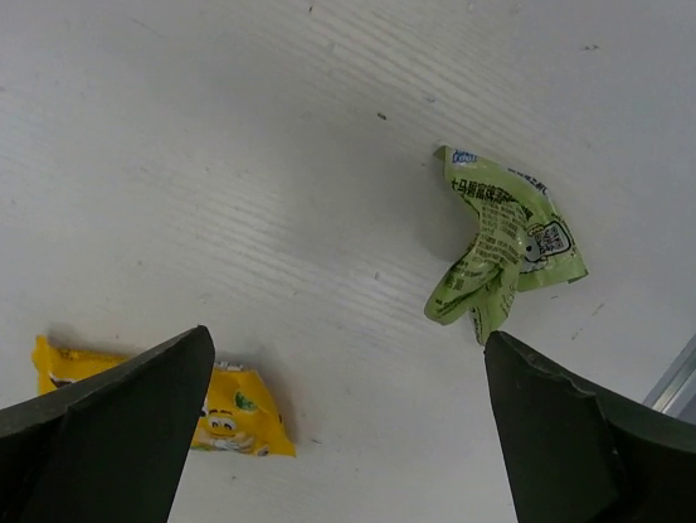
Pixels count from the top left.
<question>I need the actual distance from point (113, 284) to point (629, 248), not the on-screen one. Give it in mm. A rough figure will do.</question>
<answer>252 millimeters</answer>
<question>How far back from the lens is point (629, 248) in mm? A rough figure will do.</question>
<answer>230 millimeters</answer>
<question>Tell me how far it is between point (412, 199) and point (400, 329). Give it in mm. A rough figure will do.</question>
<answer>66 millimeters</answer>
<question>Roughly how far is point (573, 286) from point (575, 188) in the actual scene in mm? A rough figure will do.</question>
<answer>48 millimeters</answer>
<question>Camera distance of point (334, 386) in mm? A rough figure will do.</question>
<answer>259 millimeters</answer>
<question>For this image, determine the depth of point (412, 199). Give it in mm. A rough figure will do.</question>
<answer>227 millimeters</answer>
